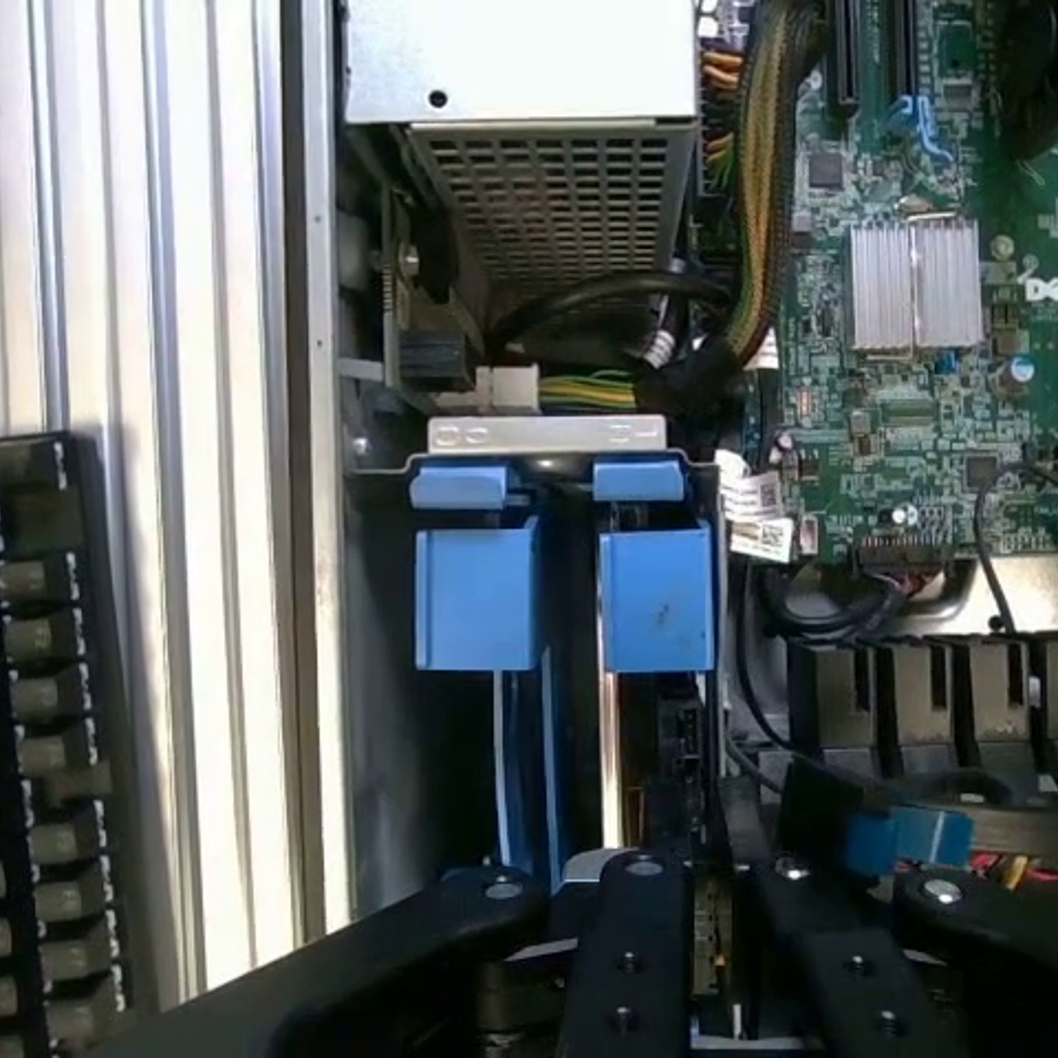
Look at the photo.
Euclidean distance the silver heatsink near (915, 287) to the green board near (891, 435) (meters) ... 0.050
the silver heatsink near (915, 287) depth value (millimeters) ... 294
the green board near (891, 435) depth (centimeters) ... 30.4
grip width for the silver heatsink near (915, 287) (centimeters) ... 4.3
